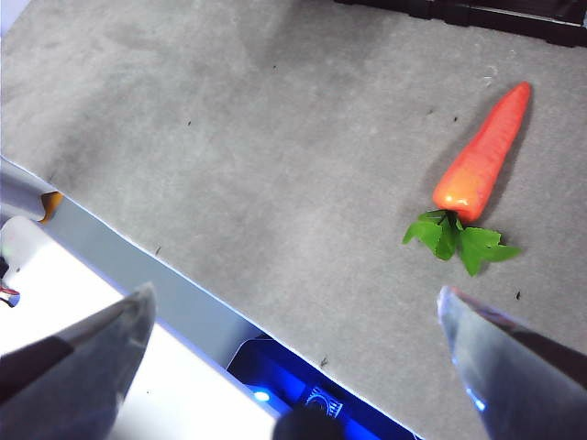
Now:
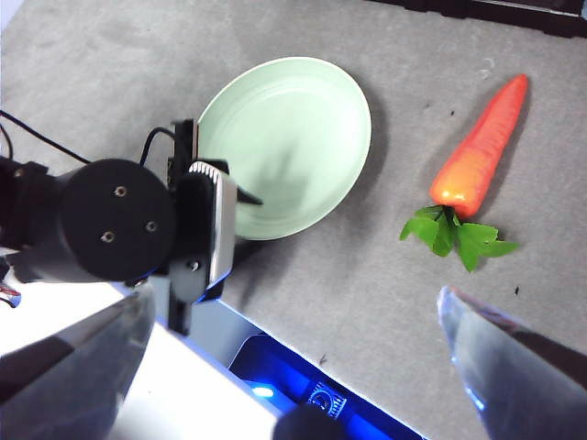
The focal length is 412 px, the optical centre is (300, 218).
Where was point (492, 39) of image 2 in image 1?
[496, 48]
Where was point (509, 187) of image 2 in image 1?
[511, 193]
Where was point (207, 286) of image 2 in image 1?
moved
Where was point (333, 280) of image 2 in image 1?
[335, 283]
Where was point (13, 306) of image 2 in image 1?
[11, 306]
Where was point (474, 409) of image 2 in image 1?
[475, 410]
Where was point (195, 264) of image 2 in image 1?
moved
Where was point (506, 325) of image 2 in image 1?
on the gripper
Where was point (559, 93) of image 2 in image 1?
[561, 101]
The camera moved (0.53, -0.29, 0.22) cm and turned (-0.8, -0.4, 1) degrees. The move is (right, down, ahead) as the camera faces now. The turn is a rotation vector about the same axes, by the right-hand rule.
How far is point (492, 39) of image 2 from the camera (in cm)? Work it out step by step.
In image 1: (496, 48)
Lens distortion: small
Corrected for the turn = (496, 48) rotated by (0.8, 0.4, -1) degrees = (498, 37)
Disparity in x = 498 - 492 = 6 px, too small to triangulate
Depth ≈ 38.7 cm
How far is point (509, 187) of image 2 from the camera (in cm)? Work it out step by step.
In image 1: (511, 193)
Lens distortion: small
Corrected for the turn = (511, 193) rotated by (0.8, 0.4, -1) degrees = (514, 183)
Disparity in x = 514 - 509 = 5 px, too small to triangulate
Depth ≈ 34.0 cm
